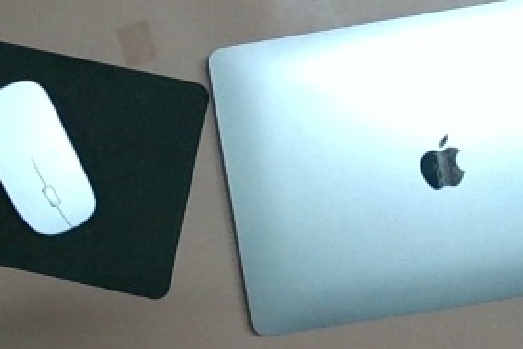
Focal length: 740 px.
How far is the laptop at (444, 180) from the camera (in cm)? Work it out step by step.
Actual span: about 21.1 cm
Opposite edges: (418, 15), (465, 304)
Span in pixels = sqrt((465 - 418)^2 + (304 - 15)^2) = 293 px
Distance = focal length * actual span / span in pixels = 740 * 21.1 / 293 = 53.3 cm
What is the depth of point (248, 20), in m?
0.53
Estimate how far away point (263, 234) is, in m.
0.54
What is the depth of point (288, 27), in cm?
53.2
